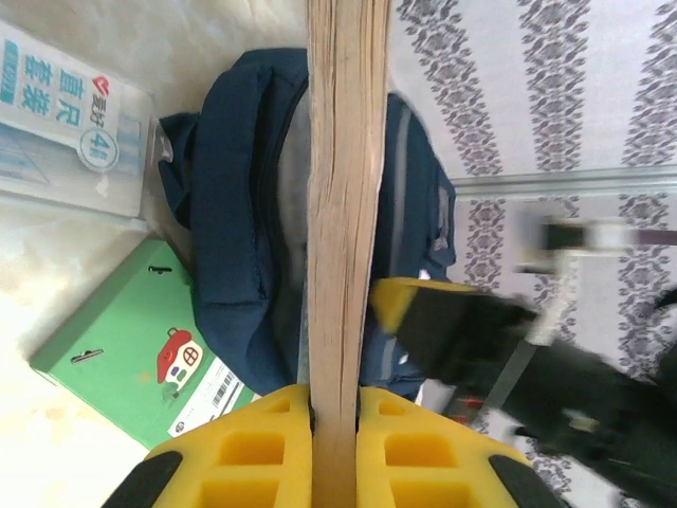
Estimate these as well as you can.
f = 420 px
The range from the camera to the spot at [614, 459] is 0.205 metres.
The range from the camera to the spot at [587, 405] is 0.211 metres.
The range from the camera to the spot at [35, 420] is 0.203 metres.
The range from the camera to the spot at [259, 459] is 0.072 metres.
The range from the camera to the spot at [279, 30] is 0.363 metres.
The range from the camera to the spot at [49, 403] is 0.208 metres.
